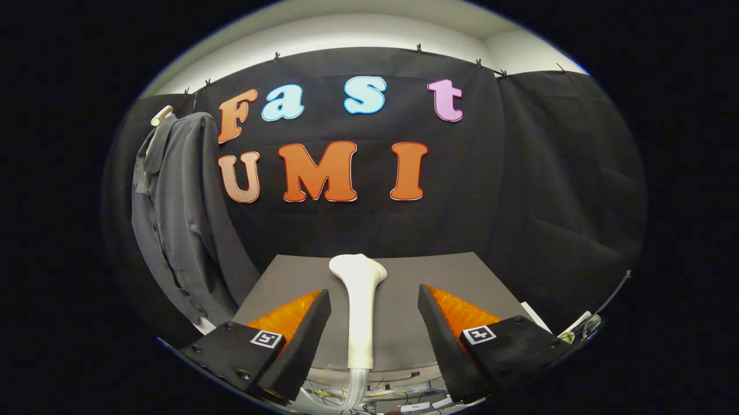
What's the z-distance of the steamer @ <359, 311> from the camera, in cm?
24.2 centimetres

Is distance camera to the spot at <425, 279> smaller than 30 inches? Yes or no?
yes

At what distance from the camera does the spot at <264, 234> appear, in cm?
94.5 centimetres

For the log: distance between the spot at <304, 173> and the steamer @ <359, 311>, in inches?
31.6 inches

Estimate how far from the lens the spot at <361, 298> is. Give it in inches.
10.5 inches

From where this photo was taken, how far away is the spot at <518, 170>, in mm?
835 millimetres

